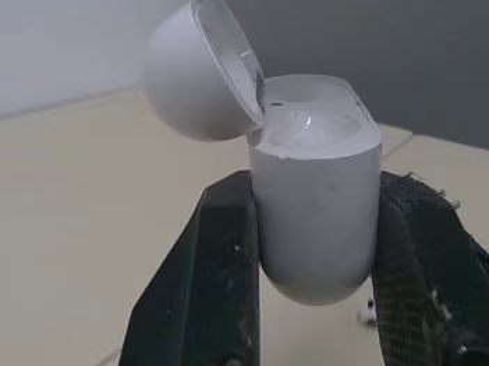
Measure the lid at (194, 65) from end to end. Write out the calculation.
Actual size ≈ 2.0 cm
Edges: (168, 19), (236, 137)
Apparent size = √((236 - 168)² + (137 - 19)²) = 136 px
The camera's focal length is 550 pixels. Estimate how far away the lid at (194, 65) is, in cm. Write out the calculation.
Distance = focal length · actual size / apparent size = 550 · 2.0 / 136 = 8.1 cm
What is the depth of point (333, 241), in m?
0.080
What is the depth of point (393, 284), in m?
0.077
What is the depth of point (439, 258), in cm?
6.8
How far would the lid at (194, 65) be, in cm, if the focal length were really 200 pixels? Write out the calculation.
Distance = focal length · actual size / apparent size = 200 · 2.0 / 136 = 2.9 cm
